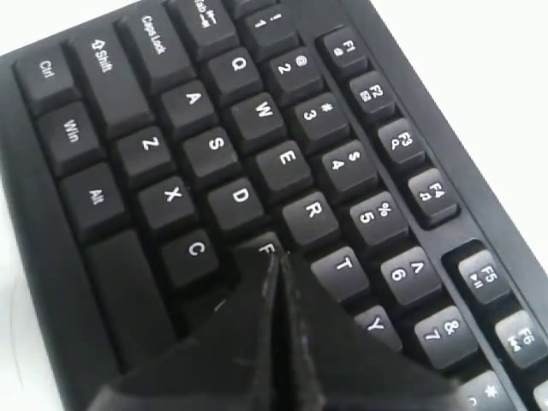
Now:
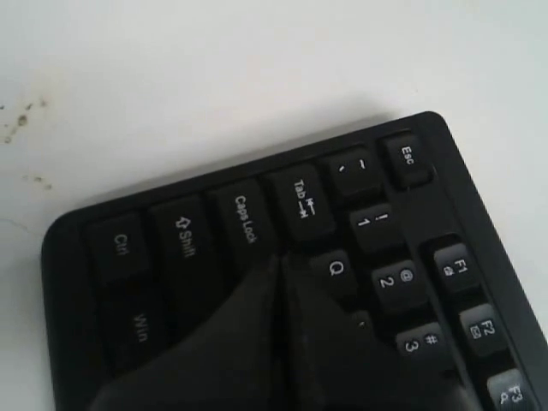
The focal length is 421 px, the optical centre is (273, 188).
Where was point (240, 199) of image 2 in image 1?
[146, 18]
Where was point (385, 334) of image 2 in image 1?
[287, 108]
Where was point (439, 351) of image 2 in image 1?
[335, 114]
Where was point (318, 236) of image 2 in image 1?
[221, 40]
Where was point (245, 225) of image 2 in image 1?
[153, 39]
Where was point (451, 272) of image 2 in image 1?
[341, 52]
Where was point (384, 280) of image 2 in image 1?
[282, 67]
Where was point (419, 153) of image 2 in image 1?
out of view
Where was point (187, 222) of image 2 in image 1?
[102, 43]
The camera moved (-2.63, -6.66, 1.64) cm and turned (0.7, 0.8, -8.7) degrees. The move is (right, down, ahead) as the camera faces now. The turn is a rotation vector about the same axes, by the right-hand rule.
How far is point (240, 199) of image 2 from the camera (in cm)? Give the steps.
Match in image 1: (146, 18)
Lens distortion: small
Corrected for the turn = (146, 18) rotated by (-0.7, -0.8, 8.7) degrees = (167, 6)
Parallax in y = 6 − 199 = -193 px
Pixels from centre = 6 − 188 = -182 px
Depth = (focal length × move down − pixels from centre × move ahead) / parallax = (421 × (-6.66) − (-182) × 1.64) / (-193) = (-2803.86 − (-298.48)) / (-193) = -2505.38 / (-193) = 13.0 cm
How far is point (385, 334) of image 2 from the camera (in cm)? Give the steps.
Match in image 1: (287, 108)
Lens distortion: small
Corrected for the turn = (287, 108) rotated by (-0.7, -0.8, 8.7) degrees = (293, 116)
Parallax in y = 116 − 334 = -218 px
Pixels from centre = 116 − 188 = -72 px
Depth = (focal length × move down − pixels from centre × move ahead) / parallax = (421 × (-6.66) − (-72) × 1.64) / (-218) = (-2803.86 − (-118.08)) / (-218) = -2685.78 / (-218) = 12.3 cm
